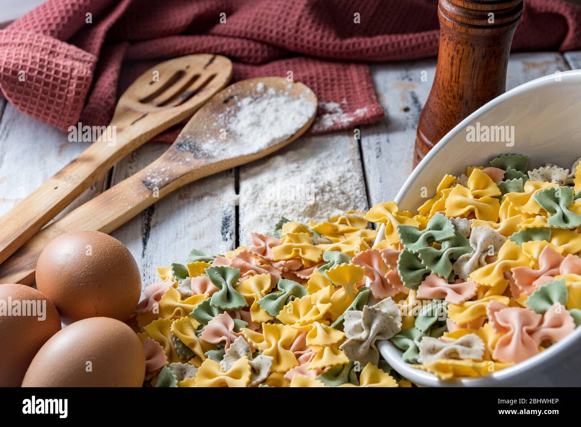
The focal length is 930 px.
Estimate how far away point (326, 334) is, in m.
0.44
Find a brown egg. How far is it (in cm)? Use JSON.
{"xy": [89, 357], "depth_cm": 41.5}
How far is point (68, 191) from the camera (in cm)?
54.4
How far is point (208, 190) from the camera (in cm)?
57.3
